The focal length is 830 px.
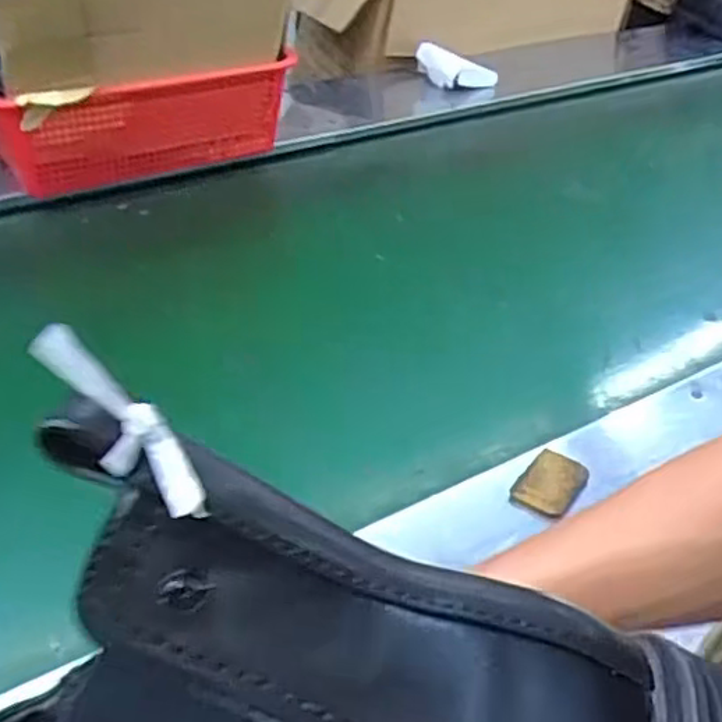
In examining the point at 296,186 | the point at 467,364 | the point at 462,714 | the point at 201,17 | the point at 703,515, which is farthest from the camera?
the point at 467,364

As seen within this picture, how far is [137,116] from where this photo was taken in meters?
1.064

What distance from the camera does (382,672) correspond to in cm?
16.2

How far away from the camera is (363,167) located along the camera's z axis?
1339mm

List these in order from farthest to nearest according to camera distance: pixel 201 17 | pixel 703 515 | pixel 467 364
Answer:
pixel 467 364 → pixel 201 17 → pixel 703 515

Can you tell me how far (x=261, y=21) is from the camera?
106.3cm

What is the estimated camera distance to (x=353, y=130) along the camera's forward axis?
53.60 inches

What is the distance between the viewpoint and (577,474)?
0.763 metres

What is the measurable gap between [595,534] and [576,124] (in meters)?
1.321

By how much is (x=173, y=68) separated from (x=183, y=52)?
0.080 ft

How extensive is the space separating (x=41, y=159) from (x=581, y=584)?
907 millimetres

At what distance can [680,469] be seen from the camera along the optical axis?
39.5 cm

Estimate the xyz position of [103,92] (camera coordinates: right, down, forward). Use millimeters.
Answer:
(-317, -331, 1015)

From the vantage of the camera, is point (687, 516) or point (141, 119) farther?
point (141, 119)

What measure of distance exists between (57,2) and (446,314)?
81.1cm

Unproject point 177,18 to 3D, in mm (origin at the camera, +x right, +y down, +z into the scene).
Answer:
(-222, -415, 997)

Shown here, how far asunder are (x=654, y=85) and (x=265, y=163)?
0.904 m

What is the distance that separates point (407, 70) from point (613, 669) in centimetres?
151.2

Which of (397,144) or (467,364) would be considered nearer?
(397,144)

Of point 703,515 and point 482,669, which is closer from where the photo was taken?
point 482,669

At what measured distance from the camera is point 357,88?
154.7 cm

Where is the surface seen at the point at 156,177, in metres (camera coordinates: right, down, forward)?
(-0.288, -0.258, 1.161)

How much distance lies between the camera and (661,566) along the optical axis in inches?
14.83
